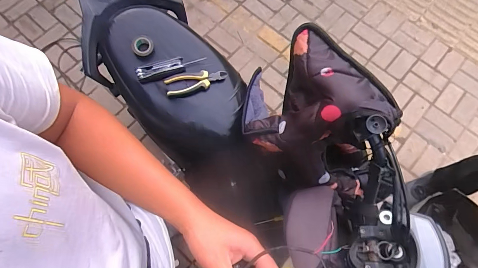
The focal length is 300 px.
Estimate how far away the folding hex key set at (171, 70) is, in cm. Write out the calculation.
Edge pixels: (136, 76), (207, 58)
Real size across the view ~ 18.1 cm
Apparent size = sqrt((207 - 136)**2 + (76 - 58)**2) = 73 px
Depth = focal length * real size / apparent size = 300 * 18.1 / 73 = 74.4 cm
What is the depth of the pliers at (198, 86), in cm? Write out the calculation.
Edge pixels: (166, 91), (225, 78)
Real size across the view ~ 15.0 cm
Apparent size = sqrt((225 - 166)**2 + (91 - 78)**2) = 60 px
Depth = focal length * real size / apparent size = 300 * 15.0 / 60 = 75.0 cm
